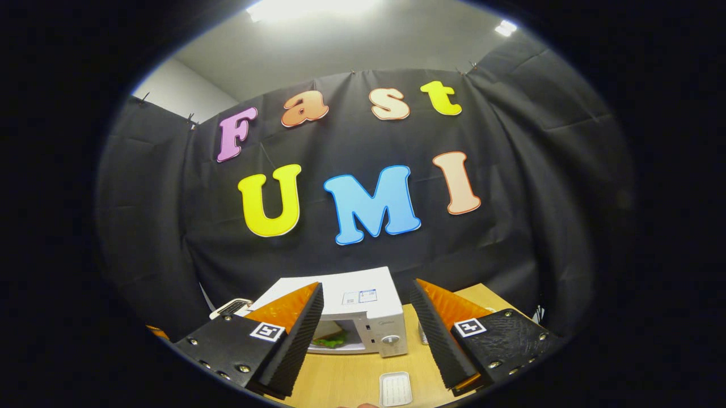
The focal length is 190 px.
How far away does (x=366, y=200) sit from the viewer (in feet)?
2.283

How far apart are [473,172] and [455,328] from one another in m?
0.820

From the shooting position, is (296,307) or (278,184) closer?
(296,307)

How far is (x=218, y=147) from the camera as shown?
666 mm

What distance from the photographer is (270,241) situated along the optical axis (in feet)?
2.218

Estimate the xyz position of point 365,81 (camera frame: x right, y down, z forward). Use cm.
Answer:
(0.5, -72.7, 70.8)

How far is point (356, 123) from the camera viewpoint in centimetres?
69.9

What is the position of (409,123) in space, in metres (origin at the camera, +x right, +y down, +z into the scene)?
(0.201, -0.424, 0.707)

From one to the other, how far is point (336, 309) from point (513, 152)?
1015mm

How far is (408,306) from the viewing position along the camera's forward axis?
2.123 ft

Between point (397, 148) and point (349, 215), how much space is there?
368mm

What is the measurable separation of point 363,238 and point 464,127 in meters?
0.757

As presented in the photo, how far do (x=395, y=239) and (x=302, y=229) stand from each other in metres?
0.372

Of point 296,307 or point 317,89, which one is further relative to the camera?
point 317,89

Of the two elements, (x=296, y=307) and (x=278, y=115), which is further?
(x=278, y=115)

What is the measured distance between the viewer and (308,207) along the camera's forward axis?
69.1 cm

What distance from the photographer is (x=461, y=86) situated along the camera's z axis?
69.7 cm

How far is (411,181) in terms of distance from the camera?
2.310 ft

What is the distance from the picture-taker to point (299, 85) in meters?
0.695

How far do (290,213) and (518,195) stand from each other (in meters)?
1.033

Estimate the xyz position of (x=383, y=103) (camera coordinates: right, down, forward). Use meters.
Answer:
(0.086, -0.544, 0.705)
